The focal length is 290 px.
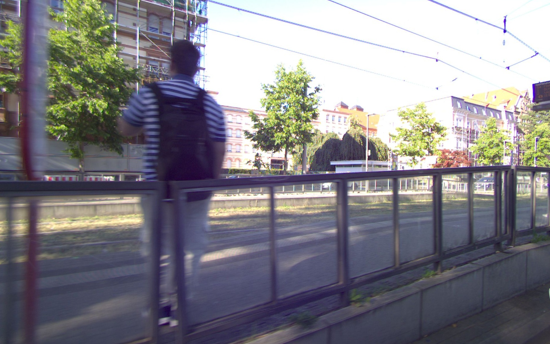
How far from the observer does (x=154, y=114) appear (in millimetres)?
1602

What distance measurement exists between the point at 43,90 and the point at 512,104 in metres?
99.4

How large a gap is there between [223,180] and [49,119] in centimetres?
1961

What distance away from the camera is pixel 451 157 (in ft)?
167

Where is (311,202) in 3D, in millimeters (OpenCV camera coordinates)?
(1583, 1262, 12751)

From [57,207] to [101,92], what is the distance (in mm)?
15203

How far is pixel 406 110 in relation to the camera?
35448 millimetres

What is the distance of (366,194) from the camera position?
1453 cm

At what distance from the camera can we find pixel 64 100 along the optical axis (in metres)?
17.1

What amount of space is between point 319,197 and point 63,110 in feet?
47.9

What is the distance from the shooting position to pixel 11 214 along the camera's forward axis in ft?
25.7

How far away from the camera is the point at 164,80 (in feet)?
5.68

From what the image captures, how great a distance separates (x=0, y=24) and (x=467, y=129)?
3165 inches

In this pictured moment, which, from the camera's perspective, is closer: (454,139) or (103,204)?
(103,204)

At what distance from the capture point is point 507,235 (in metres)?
3.55

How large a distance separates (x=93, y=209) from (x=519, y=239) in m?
9.86

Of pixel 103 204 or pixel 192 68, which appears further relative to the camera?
pixel 103 204

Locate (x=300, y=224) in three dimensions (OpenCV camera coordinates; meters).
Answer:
(0.64, 1.28, 7.46)

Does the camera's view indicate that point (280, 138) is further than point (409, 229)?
Yes

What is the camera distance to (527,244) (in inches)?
140

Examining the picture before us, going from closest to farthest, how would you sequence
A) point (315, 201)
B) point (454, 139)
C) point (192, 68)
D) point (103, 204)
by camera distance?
point (192, 68) < point (103, 204) < point (315, 201) < point (454, 139)

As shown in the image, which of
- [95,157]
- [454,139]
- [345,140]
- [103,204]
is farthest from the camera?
[454,139]

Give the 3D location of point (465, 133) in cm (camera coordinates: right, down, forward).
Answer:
(4314, -838, 6640)
